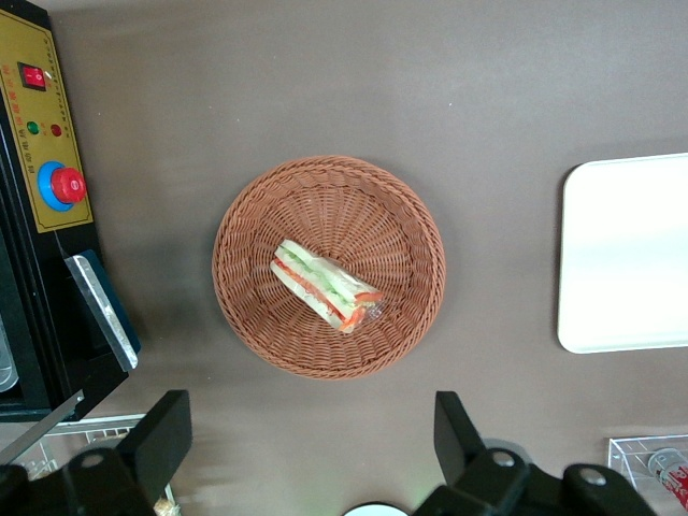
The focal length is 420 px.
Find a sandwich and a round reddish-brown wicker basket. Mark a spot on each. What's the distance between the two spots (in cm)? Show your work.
Sandwich: pixel (323, 284), depth ≈ 48.4 cm
Round reddish-brown wicker basket: pixel (251, 220), depth ≈ 53.5 cm
Gap across the image ≈ 12.4 cm
Depth gap = 53.5 - 48.4 = 5.1 cm
Straight-line distance = √(gap across the image² + depth gap²) = √(12.4² + 5.1²) = 13.4 cm
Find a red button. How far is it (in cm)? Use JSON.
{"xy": [69, 186], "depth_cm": 50.8}
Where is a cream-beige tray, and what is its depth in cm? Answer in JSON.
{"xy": [630, 253], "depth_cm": 55.0}
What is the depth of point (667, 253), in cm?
54.8
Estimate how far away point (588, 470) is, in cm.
9.8
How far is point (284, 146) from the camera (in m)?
0.537
